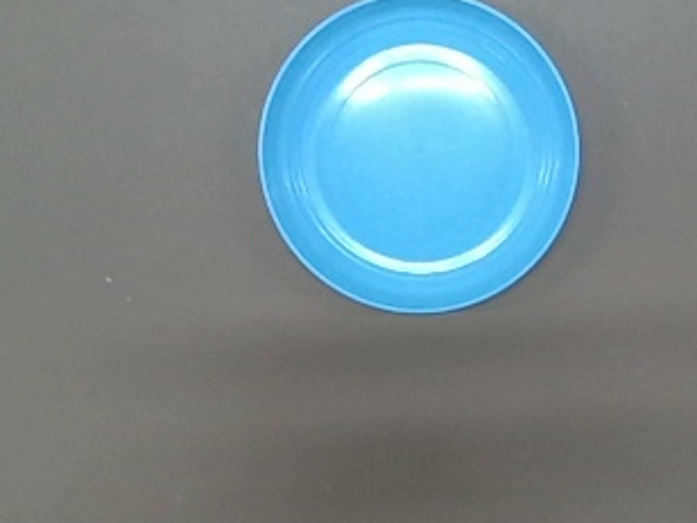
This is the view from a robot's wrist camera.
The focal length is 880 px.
Looking through the camera, the surface at column 132, row 150 is about 58.2 centimeters away.
The surface at column 132, row 150 and the surface at column 437, row 107 are 19.9 centimeters apart.
In camera coordinates, the surface at column 388, row 521 has a depth of 59.9 centimeters.
Measured in 3D, the distance from the surface at column 263, row 55 to the surface at column 623, row 456 is 35.3 centimeters.
